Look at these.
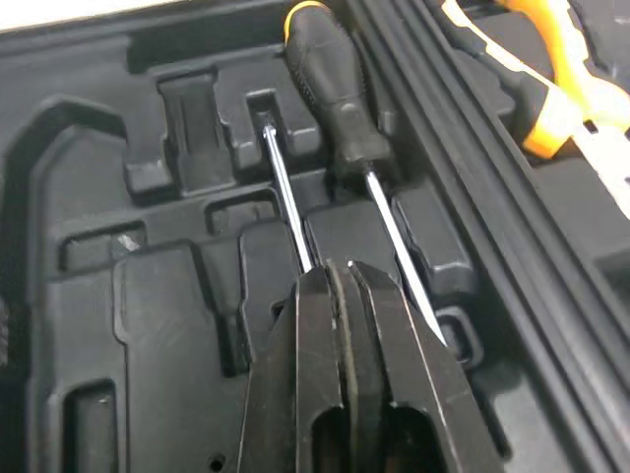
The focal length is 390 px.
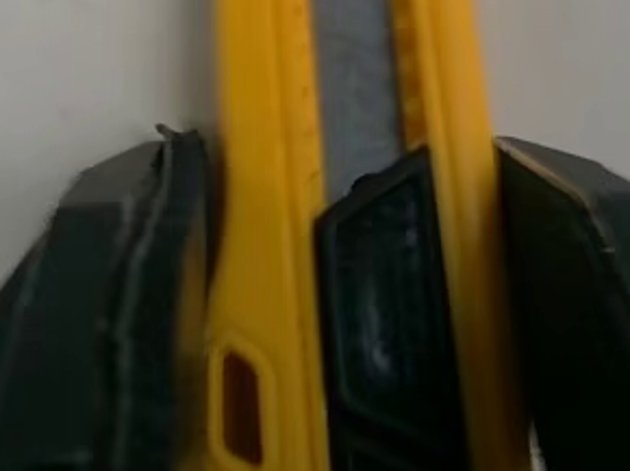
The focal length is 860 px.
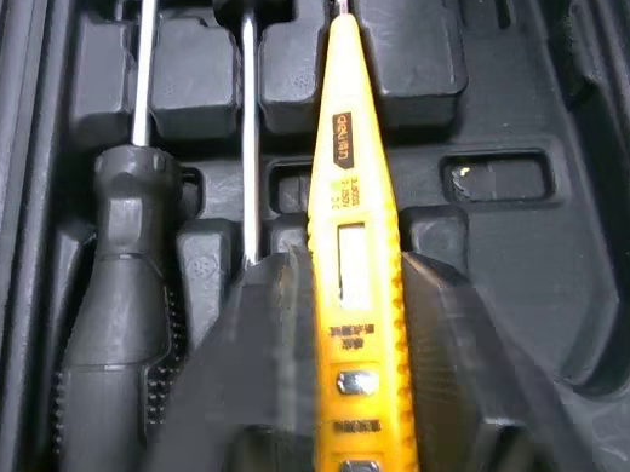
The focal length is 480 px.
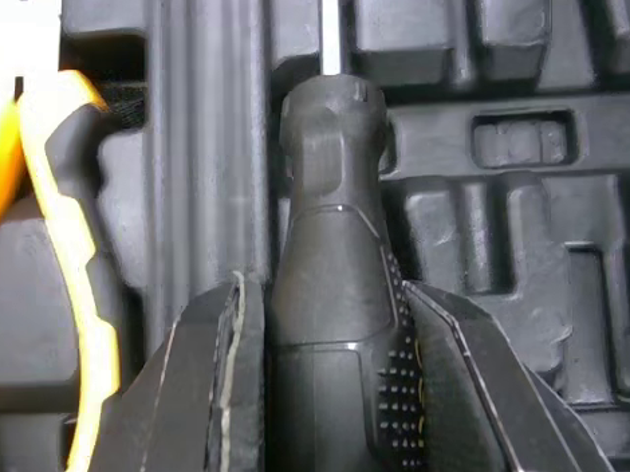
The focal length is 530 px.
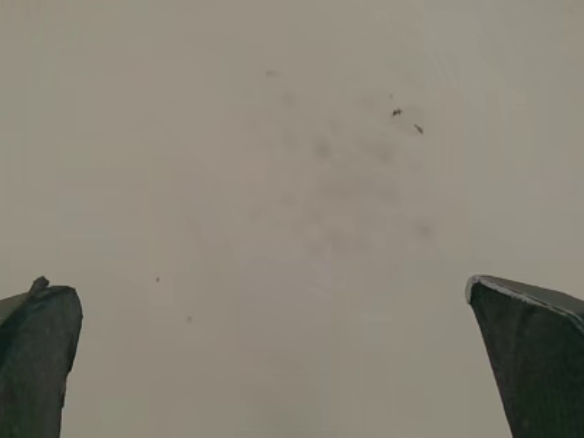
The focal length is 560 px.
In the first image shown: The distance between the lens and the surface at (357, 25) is 15.2 cm.
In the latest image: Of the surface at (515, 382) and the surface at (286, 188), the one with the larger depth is the surface at (286, 188).
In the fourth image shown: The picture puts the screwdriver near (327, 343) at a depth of 7.7 cm.
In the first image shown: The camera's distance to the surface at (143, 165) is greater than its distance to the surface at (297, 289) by 4.6 cm.
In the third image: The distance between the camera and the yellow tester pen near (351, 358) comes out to 9.0 cm.
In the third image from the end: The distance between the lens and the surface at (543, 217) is 12.6 cm.
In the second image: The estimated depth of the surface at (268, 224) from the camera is 9.2 cm.
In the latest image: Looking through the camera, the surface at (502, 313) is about 9.4 cm away.
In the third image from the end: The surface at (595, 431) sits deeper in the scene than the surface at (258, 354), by 3.4 cm.
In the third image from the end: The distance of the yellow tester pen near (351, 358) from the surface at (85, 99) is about 9.5 cm.
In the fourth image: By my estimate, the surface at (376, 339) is 7.8 cm from the camera.
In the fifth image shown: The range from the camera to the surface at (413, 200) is 22.3 cm.
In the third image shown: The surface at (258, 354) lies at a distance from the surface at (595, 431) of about 7.9 cm.
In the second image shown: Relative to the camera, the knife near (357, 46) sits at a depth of 10.0 cm.
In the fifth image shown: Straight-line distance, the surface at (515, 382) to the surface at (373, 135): 15.7 cm.
